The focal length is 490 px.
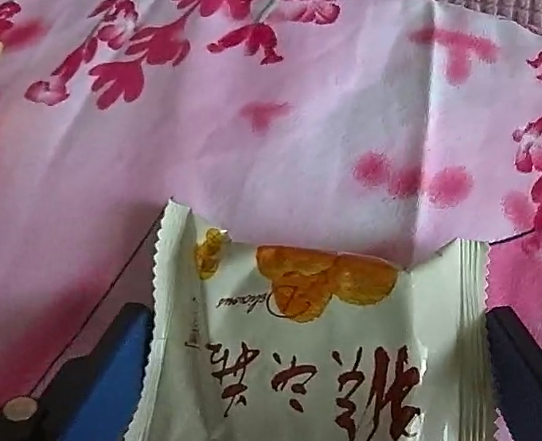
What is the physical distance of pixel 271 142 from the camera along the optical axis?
0.444 ft

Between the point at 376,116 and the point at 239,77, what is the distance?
0.139ft

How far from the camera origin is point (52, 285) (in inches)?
5.08

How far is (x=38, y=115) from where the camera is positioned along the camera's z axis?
0.146 metres

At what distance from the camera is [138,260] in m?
0.129

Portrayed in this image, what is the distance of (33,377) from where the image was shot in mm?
122

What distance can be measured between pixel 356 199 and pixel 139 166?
0.203 ft

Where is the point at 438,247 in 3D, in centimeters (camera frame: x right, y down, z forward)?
(4.3, 0.8, 12.2)

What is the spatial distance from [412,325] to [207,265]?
0.157 feet

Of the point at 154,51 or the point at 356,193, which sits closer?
the point at 356,193

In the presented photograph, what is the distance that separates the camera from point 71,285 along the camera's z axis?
12.9 cm

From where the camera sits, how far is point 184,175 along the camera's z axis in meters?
0.135

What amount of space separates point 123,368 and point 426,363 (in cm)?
6.3

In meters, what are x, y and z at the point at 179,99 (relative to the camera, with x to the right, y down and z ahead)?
(-0.028, -0.036, 0.142)

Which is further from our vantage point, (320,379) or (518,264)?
(518,264)

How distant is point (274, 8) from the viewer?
0.503 ft

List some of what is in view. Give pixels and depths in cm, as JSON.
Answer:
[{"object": "pink cloth", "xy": [384, 122], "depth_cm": 13.5}, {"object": "white packet", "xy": [317, 378], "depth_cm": 9.8}]

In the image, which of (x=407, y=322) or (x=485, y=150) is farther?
(x=485, y=150)
